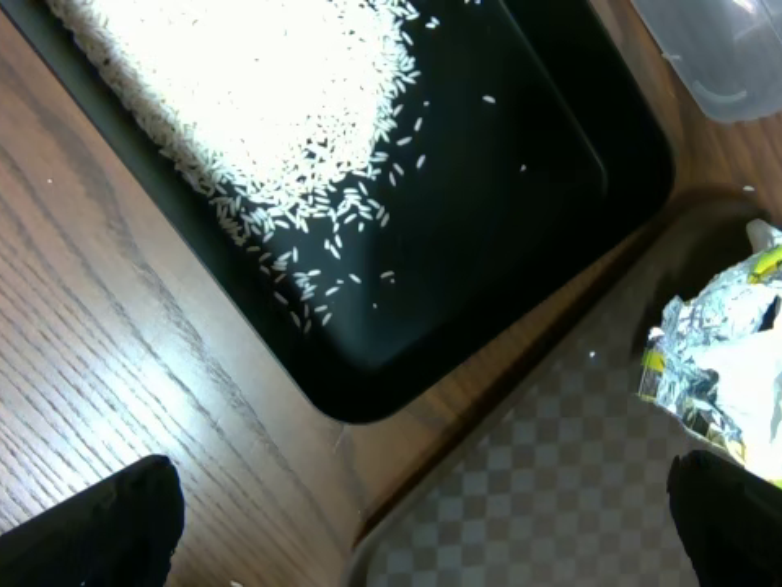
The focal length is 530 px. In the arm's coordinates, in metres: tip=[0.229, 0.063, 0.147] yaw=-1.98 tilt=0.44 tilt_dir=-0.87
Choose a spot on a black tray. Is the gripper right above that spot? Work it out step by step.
Black tray: pixel (500, 229)
Where the gripper would land: (353, 344)
Error right in the picture ≈ 0.070 m
Error up in the picture ≈ 0.054 m
Picture right, in the arm's axes = (cos(yaw), sin(yaw)) = (cos(-1.98), sin(-1.98)) = (-0.398, -0.917)
Picture up, in the arm's axes = (-sin(yaw), cos(yaw)) = (0.917, -0.398)
Move = error right × picture right + error up × picture up = 0.070 × (-0.398, -0.917) + 0.054 × (0.917, -0.398) = (0.022, -0.086) m
New position = tip + move = (0.229, 0.063) + (0.022, -0.086) = (0.251, -0.023) m
Distance to move = √(0.022² + (-0.086)²) = 0.089 m
Lined up (within 0.02 m)? 0.089 ≥ 0.02, so no
